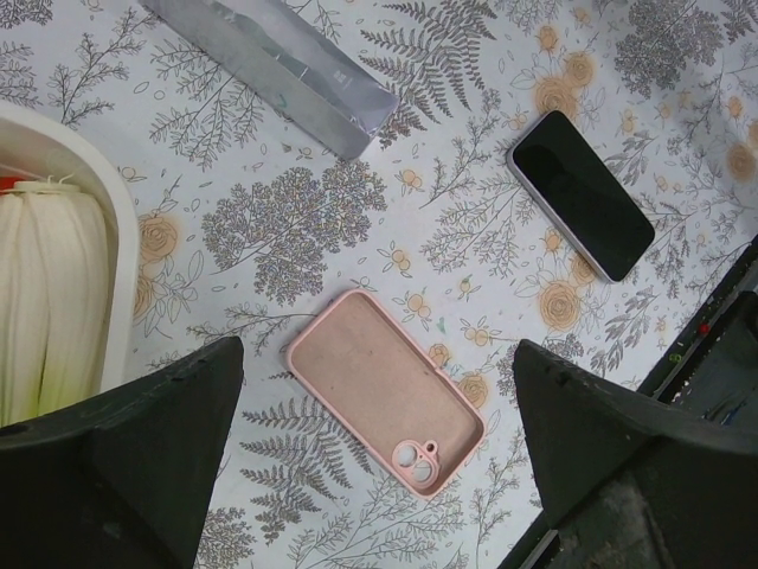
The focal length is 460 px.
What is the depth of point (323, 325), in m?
0.320
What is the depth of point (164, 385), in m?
0.099
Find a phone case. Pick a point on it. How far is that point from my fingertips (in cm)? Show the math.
Where the fingertips would meet: pixel (374, 348), depth ≈ 14.9 cm
Phone case: pixel (353, 358), depth ≈ 32.5 cm
Forward = object depth − fingertip depth = 32.5 − 14.9 = 17.6 cm
Right of the fingertips ≈ -1.7 cm
Down from the fingertips ≈ 3.0 cm
Distance = √(forward² + right² + down²) = √(17.6² + (-1.7)² + 3.0²) = 17.9 cm
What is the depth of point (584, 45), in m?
0.402
